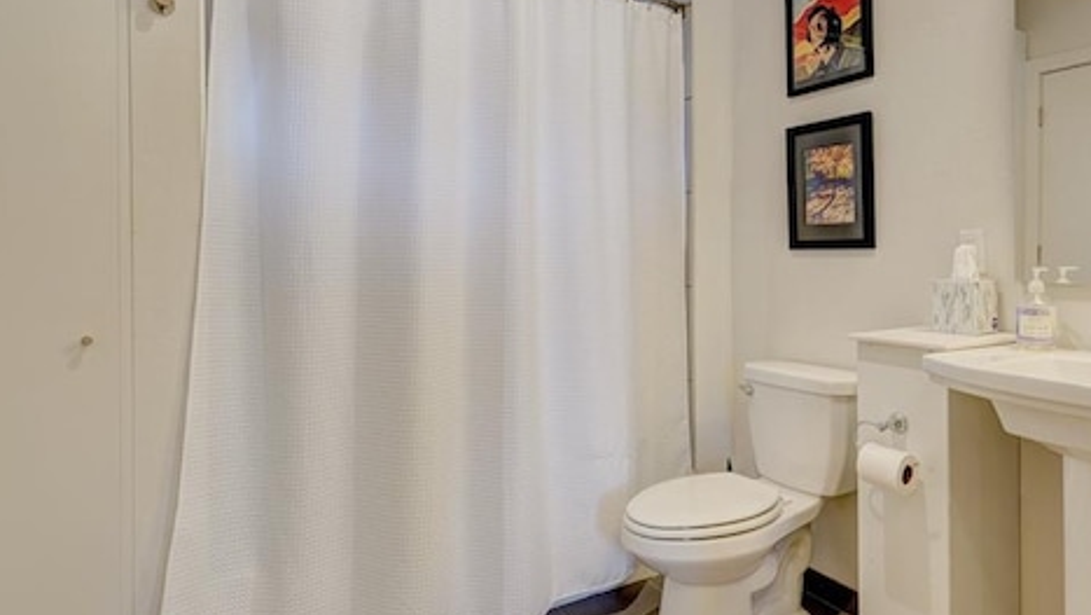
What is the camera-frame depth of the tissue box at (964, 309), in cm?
163.3
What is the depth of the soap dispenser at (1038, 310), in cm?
152.5
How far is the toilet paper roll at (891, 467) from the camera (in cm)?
152.1
